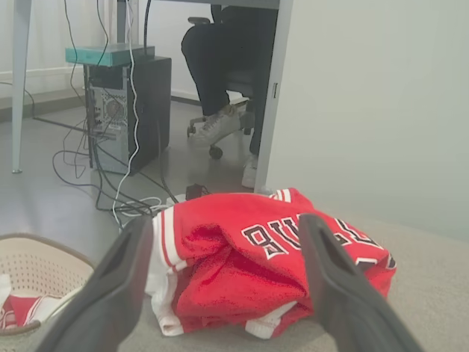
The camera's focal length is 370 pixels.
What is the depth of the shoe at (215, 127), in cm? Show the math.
Physical size ≈ 29.6 cm
Endpoints: (190, 142), (238, 114)
Apparent size = sqrt((238 - 190)^2 + (142 - 114)^2) = 56 px
Depth = focal length * physical size / apparent size = 370 * 29.6 / 56 = 195.6 cm
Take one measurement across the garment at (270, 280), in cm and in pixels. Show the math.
Physical size ≈ 13.0 cm
Endpoints: (264, 196), (274, 336)
Apparent size = sqrt((274 - 264)^2 + (336 - 196)^2) = 140 px
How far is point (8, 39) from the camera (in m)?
2.377
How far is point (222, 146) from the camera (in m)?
2.222
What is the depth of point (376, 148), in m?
0.833
